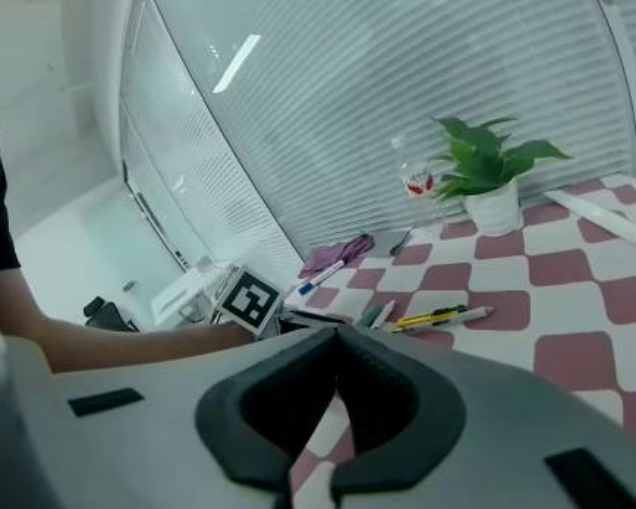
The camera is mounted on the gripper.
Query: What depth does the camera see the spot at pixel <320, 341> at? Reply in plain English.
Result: Maybe 99 mm.
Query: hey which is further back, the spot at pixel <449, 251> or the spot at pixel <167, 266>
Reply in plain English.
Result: That's the spot at pixel <167, 266>.
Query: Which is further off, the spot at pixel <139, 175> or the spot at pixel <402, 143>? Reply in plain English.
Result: My answer is the spot at pixel <139, 175>.
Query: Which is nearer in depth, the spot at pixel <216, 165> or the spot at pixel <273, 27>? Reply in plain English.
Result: The spot at pixel <273, 27> is closer.
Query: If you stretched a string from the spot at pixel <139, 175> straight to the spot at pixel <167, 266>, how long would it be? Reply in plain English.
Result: Looks like 1676 mm.
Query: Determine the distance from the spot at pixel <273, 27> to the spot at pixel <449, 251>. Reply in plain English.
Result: My estimate is 711 mm.
